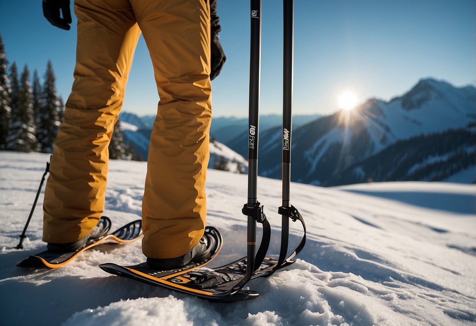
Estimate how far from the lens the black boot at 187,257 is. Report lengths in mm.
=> 1115 millimeters
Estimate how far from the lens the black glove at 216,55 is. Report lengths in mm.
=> 1366 millimeters
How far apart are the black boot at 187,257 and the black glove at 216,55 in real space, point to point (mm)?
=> 841 millimeters
